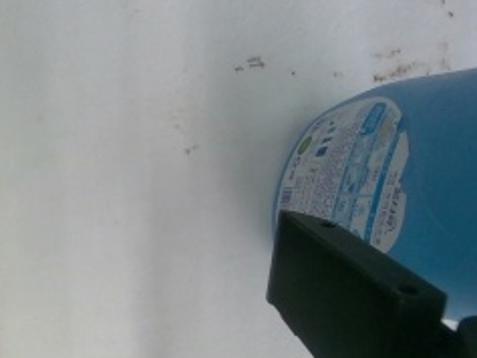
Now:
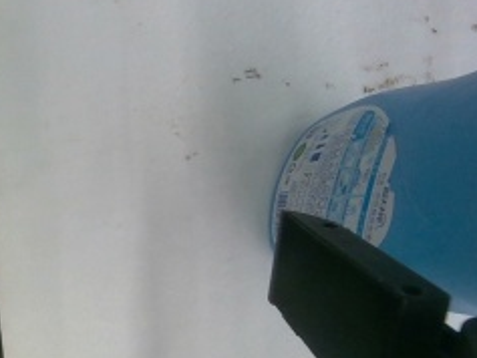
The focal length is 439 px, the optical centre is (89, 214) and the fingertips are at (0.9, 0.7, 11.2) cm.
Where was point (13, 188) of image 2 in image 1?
[8, 184]
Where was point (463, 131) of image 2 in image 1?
out of view
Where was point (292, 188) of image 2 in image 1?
[297, 184]
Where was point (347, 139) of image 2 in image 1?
[355, 134]
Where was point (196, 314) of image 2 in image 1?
[196, 314]
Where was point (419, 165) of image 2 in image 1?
[433, 165]
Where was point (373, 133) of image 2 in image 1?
[383, 128]
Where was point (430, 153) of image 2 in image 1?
[445, 152]
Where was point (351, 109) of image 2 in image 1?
[360, 100]
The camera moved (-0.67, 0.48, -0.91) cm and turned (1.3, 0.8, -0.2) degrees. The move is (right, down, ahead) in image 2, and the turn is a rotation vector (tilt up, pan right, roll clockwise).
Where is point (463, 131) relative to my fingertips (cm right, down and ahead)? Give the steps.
Same point in image 1: out of view, so can't triangulate
Estimated depth ≈ 12.1 cm
Right of the camera = (x - centre x) · depth / focal length = (463 - 89) · 12.1 / 439 = 10.3 cm
Down from the camera = (y - centre y) · depth / focal length = (131 - 214) · 12.1 / 439 = -2.3 cm
Offset = (right, down, depth) - fingertips = (10.3, -2.3, 12.1) - (0.9, 0.7, 11.2) = (9.4, -3.0, 0.9) cm
Between the fingers? no
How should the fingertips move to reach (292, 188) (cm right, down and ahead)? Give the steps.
Same point in image 1: (297, 184)
Lens distortion: small
Without the rotation = (297, 184) rotated by (-1.3, -0.8, 0.2) degrees = (289, 195)
Disparity in y = 195 - 188 = 7 px, too small to triangulate
Estimated depth ≈ 21.5 cm
Right of the camera = (x - centre x) · depth / focal length = (292 - 89) · 21.5 / 439 = 9.9 cm
Down from the camera = (y - centre y) · depth / focal length = (188 - 214) · 21.5 / 439 = -1.3 cm
Offset = (right, down, depth) - fingertips = (9.9, -1.3, 21.5) - (0.9, 0.7, 11.2) = (9.0, -2.0, 10.3) cm
Between the fingers? no
